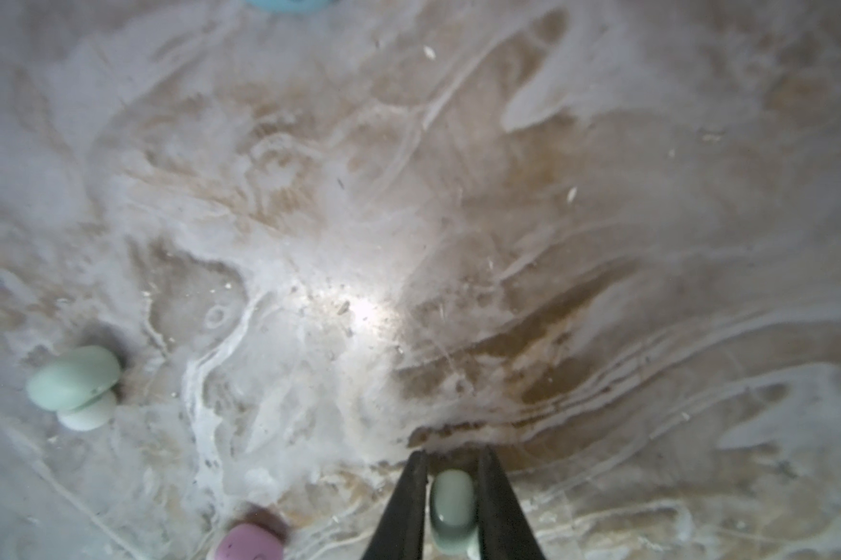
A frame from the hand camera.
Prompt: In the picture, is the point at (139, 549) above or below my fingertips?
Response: below

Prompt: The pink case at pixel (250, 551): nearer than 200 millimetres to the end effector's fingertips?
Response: yes

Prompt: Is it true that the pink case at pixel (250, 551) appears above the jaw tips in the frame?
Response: no

